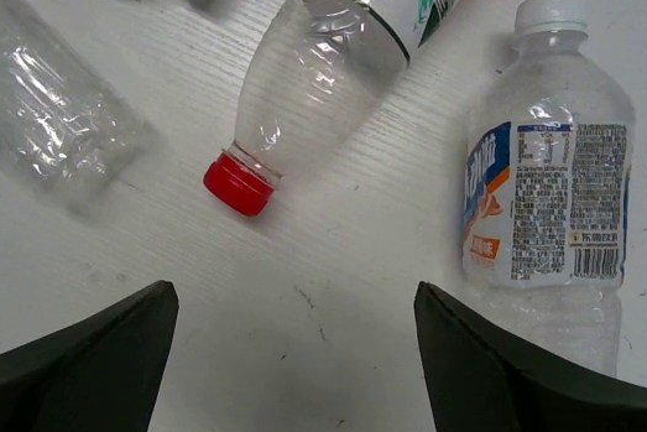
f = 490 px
Q: If the photo were rotated 90 degrees clockwise, which would be further left: the white cap seen at (x=553, y=11) or the red cap seen at (x=229, y=178)?
A: The red cap.
Q: If the white cap seen at (x=553, y=11) slid into the red cap seen at (x=229, y=178), which way would the red cap seen at (x=229, y=178) get knocked from the camera's view, right or left?
A: Left.
Q: Which way, left or right in the image, would the white cap seen at (x=553, y=11) be shoved if the red cap seen at (x=229, y=178) were pushed straight into it?
A: Right.
